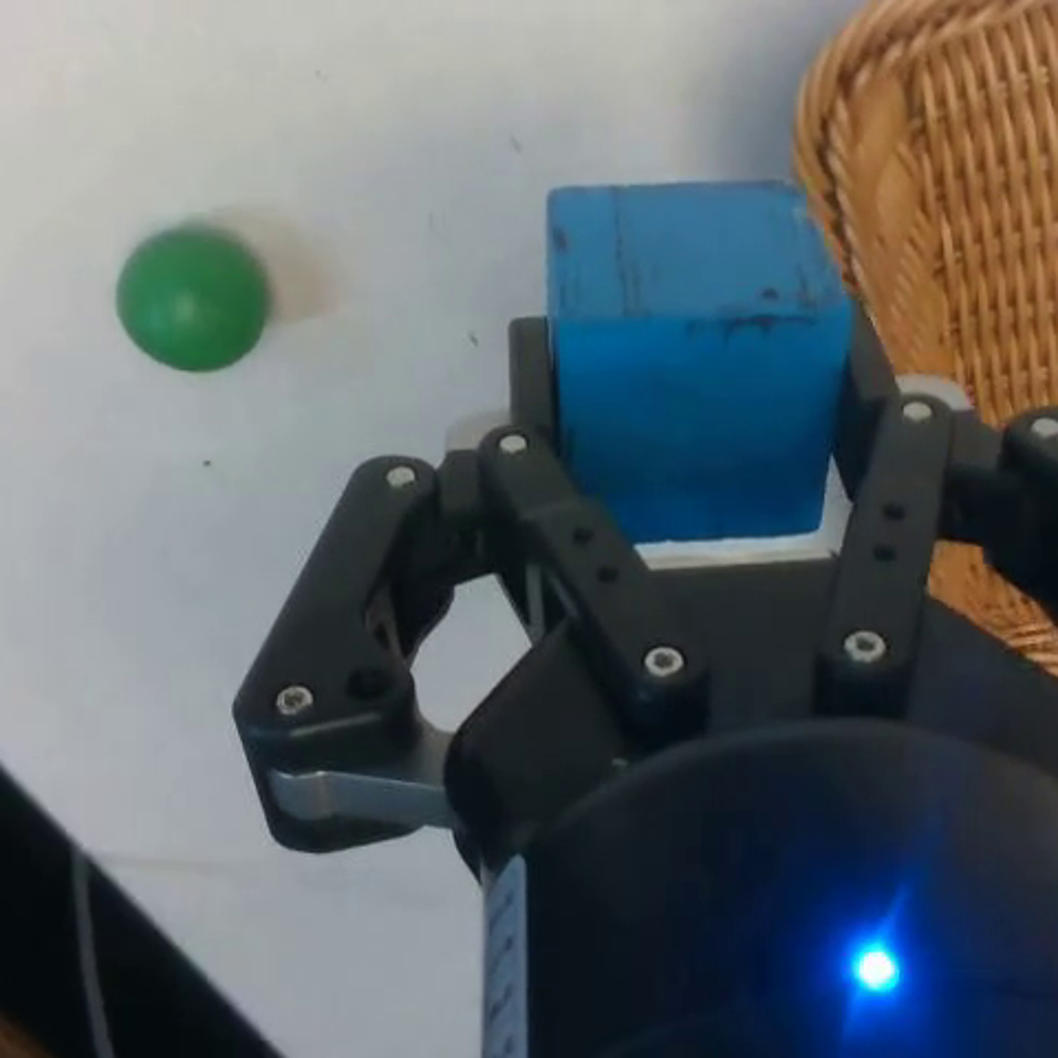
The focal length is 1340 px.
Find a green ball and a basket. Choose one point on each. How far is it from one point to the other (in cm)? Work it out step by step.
Green ball: pixel (195, 292), depth ≈ 39.2 cm
Basket: pixel (1012, 164), depth ≈ 37.0 cm
Gap in the image plane ≈ 23.2 cm
Depth gap = 39.2 - 37.0 = 2.2 cm
Straight-line distance = sqrt(gap in the image plane^2 + depth gap^2) = sqrt(23.2^2 + 2.2^2) = 23.3 cm
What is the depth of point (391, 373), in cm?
45.1
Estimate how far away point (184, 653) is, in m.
0.556
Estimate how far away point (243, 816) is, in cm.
63.3
